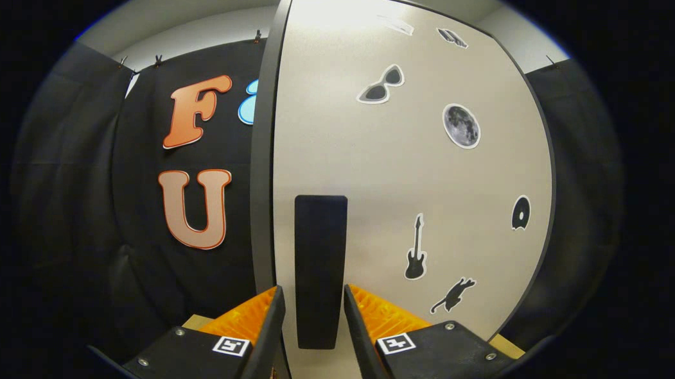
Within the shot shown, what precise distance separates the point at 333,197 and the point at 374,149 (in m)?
0.062

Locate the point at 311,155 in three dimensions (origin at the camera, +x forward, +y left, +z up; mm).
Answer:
(177, 23, 34)

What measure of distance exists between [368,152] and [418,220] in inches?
3.40

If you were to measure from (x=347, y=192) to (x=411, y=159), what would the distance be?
0.072m

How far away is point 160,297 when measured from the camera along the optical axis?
0.441m

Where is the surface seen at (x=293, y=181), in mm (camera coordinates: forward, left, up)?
(174, 37, 8)

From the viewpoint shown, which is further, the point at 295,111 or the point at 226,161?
the point at 226,161

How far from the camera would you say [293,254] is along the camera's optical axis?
170 mm

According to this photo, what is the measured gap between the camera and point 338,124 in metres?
0.180

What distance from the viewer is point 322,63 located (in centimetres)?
17.8

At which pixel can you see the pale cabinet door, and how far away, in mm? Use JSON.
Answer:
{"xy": [412, 170], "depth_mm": 187}

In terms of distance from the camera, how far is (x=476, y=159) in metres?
0.193

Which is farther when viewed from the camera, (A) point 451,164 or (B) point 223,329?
(A) point 451,164

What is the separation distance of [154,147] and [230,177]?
0.310 meters

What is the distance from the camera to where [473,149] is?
0.193m

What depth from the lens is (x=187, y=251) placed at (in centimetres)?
48.5

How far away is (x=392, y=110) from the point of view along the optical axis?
185 millimetres

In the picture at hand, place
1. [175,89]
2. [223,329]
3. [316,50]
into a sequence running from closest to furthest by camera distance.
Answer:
1. [223,329]
2. [316,50]
3. [175,89]
